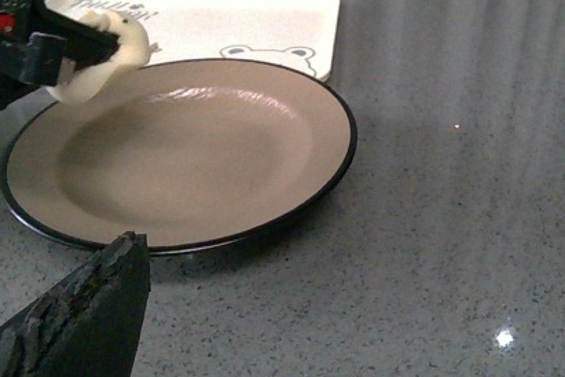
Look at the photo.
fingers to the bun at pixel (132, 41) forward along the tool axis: 0.256m
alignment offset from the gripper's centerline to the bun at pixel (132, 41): 0.127m to the left, 0.059m down
